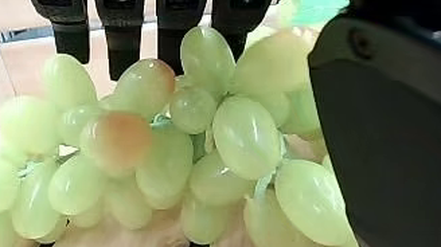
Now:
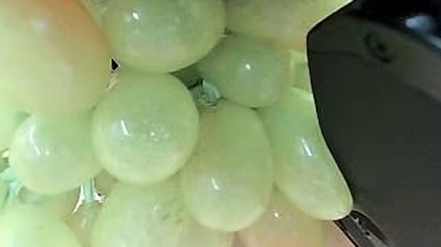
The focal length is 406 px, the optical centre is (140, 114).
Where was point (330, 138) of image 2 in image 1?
on the gripper
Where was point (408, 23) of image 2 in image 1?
on the gripper
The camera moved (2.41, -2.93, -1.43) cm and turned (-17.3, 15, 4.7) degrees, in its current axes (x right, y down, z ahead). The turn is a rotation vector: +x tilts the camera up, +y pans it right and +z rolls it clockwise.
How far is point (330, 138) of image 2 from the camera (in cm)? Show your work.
Same point in image 1: it moves with the camera, so can't triangulate
Depth by eye ~ 7.8 cm
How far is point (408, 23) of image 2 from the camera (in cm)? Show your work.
Same point in image 1: it moves with the camera, so can't triangulate
Depth by eye ~ 5.5 cm
